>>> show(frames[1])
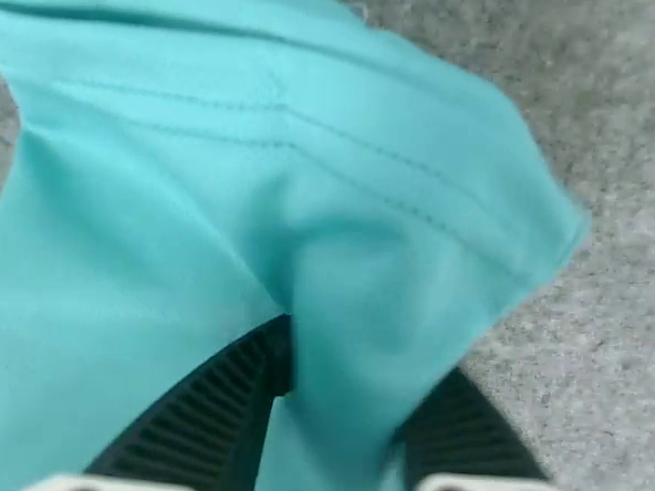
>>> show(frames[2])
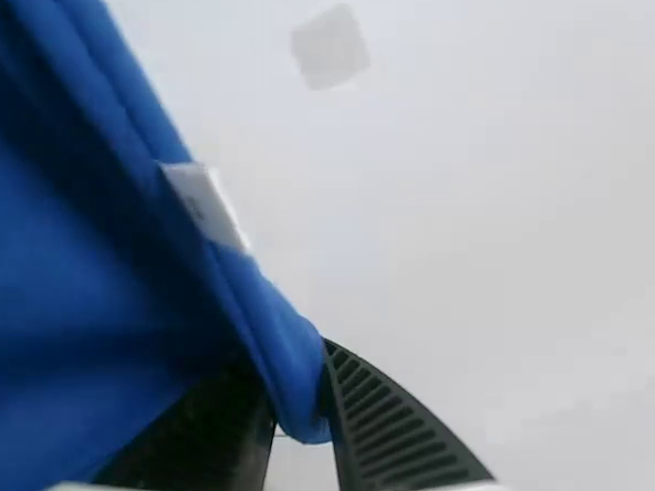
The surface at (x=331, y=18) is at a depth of 453 mm.
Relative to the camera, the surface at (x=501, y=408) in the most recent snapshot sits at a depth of 528 mm.
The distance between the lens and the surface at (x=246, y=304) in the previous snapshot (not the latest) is 145 mm.
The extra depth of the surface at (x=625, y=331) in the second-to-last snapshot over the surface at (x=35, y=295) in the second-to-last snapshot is 36 mm.
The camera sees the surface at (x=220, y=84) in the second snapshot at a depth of 471 mm.
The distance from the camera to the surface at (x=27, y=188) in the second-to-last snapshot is 129 mm.
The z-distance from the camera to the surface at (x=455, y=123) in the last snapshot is 465 mm.
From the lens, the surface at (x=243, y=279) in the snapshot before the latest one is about 142 mm away.
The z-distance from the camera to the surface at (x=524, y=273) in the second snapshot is 492 mm.
